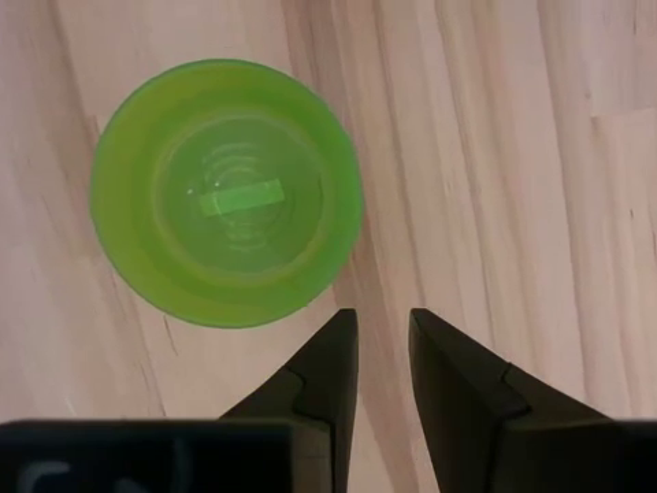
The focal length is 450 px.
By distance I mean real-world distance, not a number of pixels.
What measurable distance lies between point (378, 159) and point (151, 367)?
177 mm

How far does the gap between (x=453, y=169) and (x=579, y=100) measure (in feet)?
0.292

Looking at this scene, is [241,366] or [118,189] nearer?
[118,189]

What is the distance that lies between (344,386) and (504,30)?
253 millimetres

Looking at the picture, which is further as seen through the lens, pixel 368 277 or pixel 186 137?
pixel 368 277

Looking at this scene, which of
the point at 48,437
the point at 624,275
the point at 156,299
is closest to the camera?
the point at 48,437

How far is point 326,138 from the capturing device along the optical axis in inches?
9.41

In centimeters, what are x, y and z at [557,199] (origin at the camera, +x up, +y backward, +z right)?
(2.9, -26.6, 14.0)

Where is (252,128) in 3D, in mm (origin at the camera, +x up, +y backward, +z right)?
(61, -233, -39)

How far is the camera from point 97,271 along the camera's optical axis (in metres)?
0.252

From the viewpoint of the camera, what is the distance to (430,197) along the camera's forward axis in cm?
25.7

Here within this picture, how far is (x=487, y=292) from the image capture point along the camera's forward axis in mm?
267

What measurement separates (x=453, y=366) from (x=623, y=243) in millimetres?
257

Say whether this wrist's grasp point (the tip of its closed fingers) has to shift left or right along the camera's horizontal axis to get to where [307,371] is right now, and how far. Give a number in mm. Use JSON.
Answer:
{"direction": "left", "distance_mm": 18}

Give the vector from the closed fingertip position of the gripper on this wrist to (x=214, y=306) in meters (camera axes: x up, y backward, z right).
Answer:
(-0.010, -0.110, -0.070)

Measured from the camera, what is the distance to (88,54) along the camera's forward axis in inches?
9.45

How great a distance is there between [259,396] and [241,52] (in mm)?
222

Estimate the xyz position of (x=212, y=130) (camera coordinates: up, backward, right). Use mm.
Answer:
(59, -229, -59)

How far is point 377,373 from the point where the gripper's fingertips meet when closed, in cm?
16.8

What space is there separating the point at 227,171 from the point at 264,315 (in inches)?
3.09

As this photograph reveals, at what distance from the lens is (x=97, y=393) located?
0.259 meters

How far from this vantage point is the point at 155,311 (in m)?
0.256

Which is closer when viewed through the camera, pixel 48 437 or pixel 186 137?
pixel 48 437

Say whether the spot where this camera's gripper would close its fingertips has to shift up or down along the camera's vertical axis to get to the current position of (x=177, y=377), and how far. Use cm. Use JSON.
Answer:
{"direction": "down", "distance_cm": 5.6}

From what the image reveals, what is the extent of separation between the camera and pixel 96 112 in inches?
9.58

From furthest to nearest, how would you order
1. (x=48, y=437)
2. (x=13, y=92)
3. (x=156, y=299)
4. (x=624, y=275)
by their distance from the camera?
(x=624, y=275) > (x=13, y=92) > (x=156, y=299) > (x=48, y=437)

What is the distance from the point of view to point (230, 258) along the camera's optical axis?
0.243 meters
